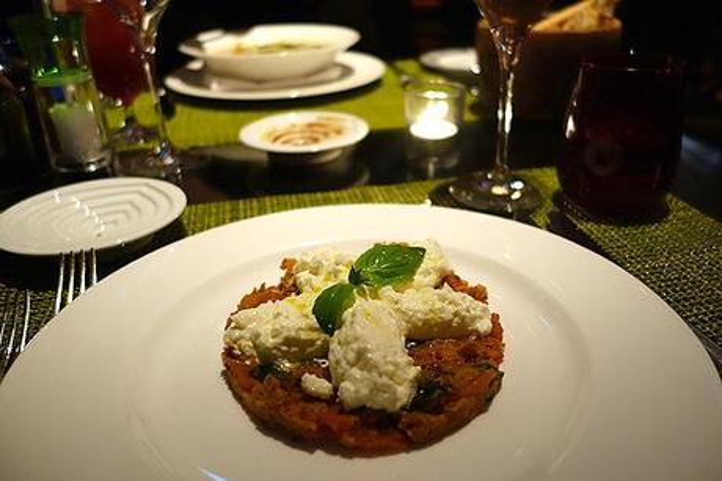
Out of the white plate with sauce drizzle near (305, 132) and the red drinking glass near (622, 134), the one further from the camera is the white plate with sauce drizzle.
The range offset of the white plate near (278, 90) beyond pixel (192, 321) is 39.9 cm.
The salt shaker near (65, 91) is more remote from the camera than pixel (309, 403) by 24.9 cm.
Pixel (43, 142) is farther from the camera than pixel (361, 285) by 22.2 cm.
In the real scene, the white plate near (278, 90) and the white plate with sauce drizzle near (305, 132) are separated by 19.5 cm, point to point.
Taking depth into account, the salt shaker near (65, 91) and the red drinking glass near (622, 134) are 44.9 cm apart.
